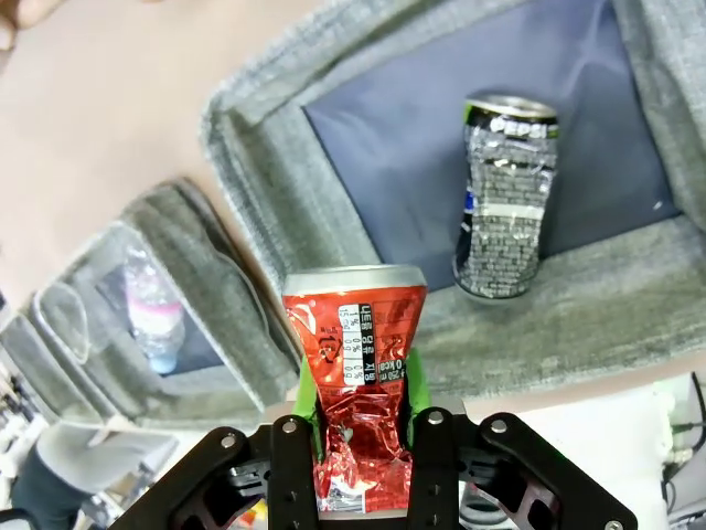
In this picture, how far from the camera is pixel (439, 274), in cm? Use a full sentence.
In this image, the depth of pixel (439, 274) is roughly 28.3 cm.

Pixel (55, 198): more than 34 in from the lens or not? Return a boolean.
false

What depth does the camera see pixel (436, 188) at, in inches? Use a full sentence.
The estimated depth of pixel (436, 188) from the camera is 9.9 in.

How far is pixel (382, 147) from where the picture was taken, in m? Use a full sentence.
The depth of pixel (382, 147) is 0.249 m.

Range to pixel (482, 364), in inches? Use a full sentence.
Looking through the camera, pixel (482, 364) is about 9.3 in away.

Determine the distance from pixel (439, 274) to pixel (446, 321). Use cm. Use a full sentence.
In the real scene, pixel (439, 274) and pixel (446, 321) are separated by 3.5 cm, point to point.

